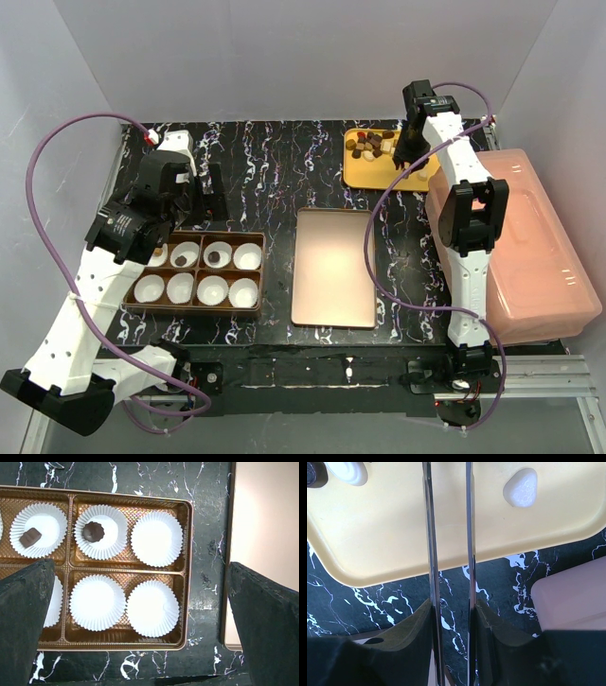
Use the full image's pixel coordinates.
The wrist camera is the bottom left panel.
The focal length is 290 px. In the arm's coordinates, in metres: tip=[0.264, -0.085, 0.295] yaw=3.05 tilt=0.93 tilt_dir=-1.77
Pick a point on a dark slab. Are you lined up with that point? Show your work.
Dark slab: pixel (30, 536)
Going straight down, the gripper lands at: (114, 554)
Error right in the image ≈ -0.113 m
Error up in the image ≈ 0.024 m
Image right, in the arm's axes = (cos(yaw), sin(yaw)) = (cos(3.05), sin(3.05)) = (-0.996, 0.091)
Image up, in the arm's axes = (-sin(yaw), cos(yaw)) = (-0.091, -0.996)
Move = error right × image right + error up × image up = -0.113 × (-0.996, 0.091) + 0.024 × (-0.091, -0.996) = (0.110, -0.034) m
Goal = tip + move = (0.264, -0.085) + (0.110, -0.034) = (0.374, -0.119) m
Distance to move = √(0.110² + (-0.034)²) = 0.115 m
Lined up (within 0.02 m)? 0.115 ≥ 0.02, so no
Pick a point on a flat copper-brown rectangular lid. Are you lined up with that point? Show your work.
Flat copper-brown rectangular lid: pixel (287, 544)
Going straight down, the gripper lands at: (114, 554)
Error right in the image ≈ 0.276 m
Error up in the image ≈ 0.015 m
Image right, in the arm's axes = (cos(yaw), sin(yaw)) = (cos(3.05), sin(3.05)) = (-0.996, 0.091)
Image up, in the arm's axes = (-sin(yaw), cos(yaw)) = (-0.091, -0.996)
Move = error right × image right + error up × image up = 0.276 × (-0.996, 0.091) + 0.015 × (-0.091, -0.996) = (-0.276, 0.010) m
Goal = tip + move = (0.264, -0.085) + (-0.276, 0.010) = (-0.012, -0.075) m
Distance to move = √((-0.276)² + 0.010²) = 0.276 m
Lined up (within 0.02 m)? 0.276 ≥ 0.02, so no
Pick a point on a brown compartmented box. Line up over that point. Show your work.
Brown compartmented box: pixel (184, 570)
Going straight down, the gripper lands at: (114, 554)
Error right in the image ≈ 0.093 m
Error up in the image ≈ -0.022 m
Image right, in the arm's axes = (cos(yaw), sin(yaw)) = (cos(3.05), sin(3.05)) = (-0.996, 0.091)
Image up, in the arm's axes = (-sin(yaw), cos(yaw)) = (-0.091, -0.996)
Move = error right × image right + error up × image up = 0.093 × (-0.996, 0.091) + (-0.022) × (-0.091, -0.996) = (-0.091, 0.030) m
Goal = tip + move = (0.264, -0.085) + (-0.091, 0.030) = (0.173, -0.055) m
Distance to move = √((-0.091)² + 0.030²) = 0.096 m
Lined up already (within 0.02 m)? 0.096 ≥ 0.02, so no
